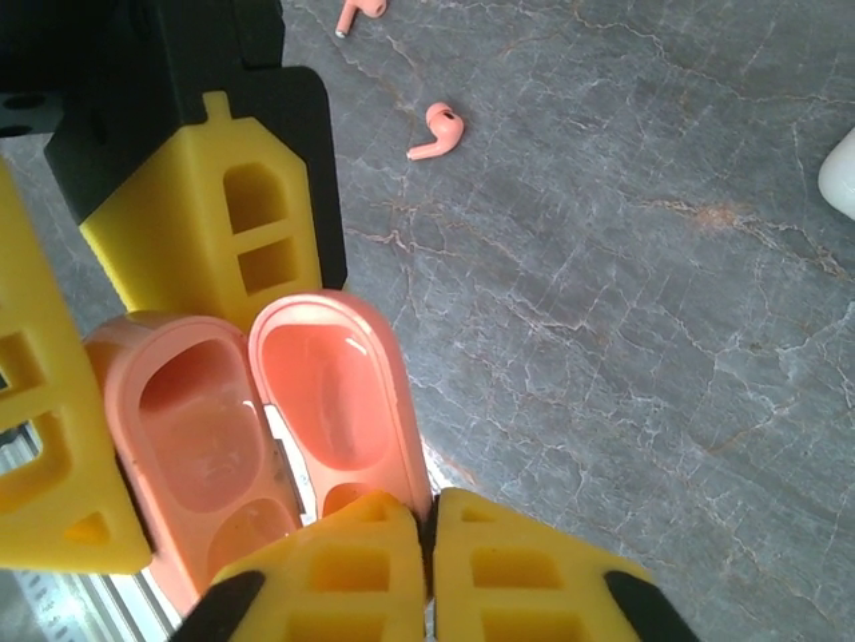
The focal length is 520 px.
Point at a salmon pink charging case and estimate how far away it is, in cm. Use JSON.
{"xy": [189, 387], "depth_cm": 7.5}
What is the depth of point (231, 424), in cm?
7.9
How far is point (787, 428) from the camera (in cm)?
21.6
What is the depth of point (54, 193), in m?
0.37
